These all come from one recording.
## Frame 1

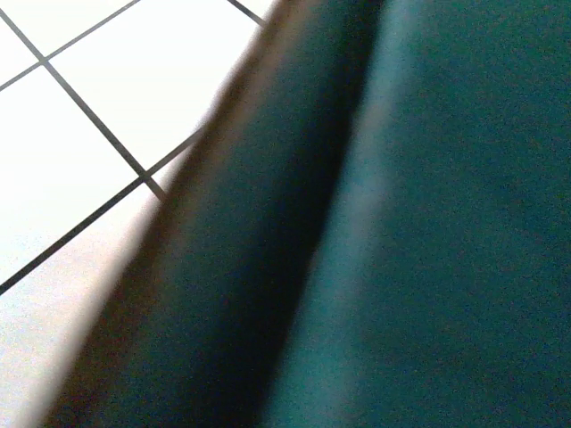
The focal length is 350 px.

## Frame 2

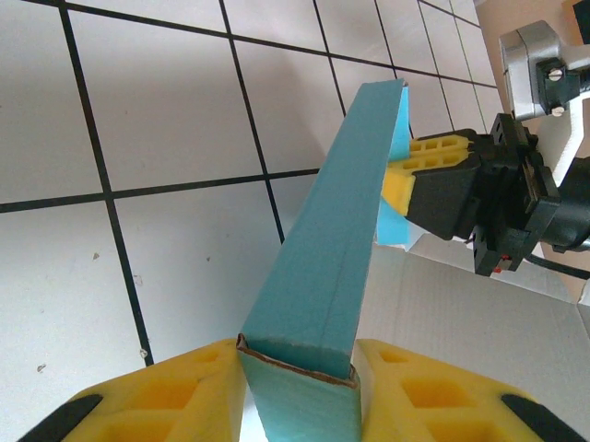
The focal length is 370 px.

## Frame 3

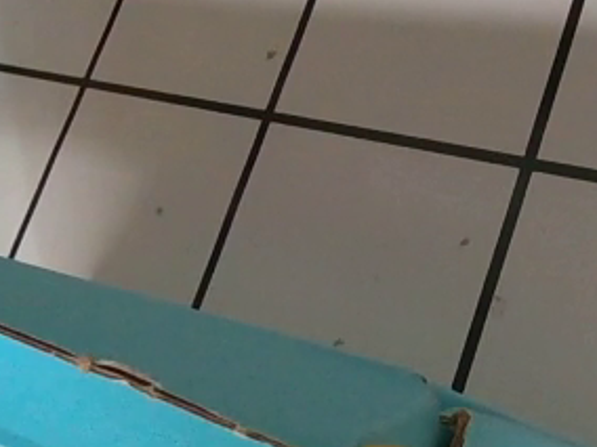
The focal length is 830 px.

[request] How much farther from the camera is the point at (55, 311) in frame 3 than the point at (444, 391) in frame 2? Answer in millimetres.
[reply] 67
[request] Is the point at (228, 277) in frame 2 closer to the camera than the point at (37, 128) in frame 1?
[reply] No.
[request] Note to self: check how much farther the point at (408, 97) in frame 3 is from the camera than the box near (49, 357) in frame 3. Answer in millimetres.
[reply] 152
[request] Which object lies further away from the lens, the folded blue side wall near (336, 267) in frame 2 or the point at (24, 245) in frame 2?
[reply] point at (24, 245) in frame 2
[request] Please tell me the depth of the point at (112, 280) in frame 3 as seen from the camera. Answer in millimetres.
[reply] 315
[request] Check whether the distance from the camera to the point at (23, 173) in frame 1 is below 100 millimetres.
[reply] No.
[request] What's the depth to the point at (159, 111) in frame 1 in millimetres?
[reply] 172
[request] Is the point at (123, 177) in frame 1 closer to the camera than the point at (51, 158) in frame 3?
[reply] Yes.
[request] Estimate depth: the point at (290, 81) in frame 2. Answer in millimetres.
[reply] 276
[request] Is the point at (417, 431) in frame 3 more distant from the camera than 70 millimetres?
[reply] Yes.
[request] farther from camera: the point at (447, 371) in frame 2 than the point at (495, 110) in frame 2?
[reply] No.
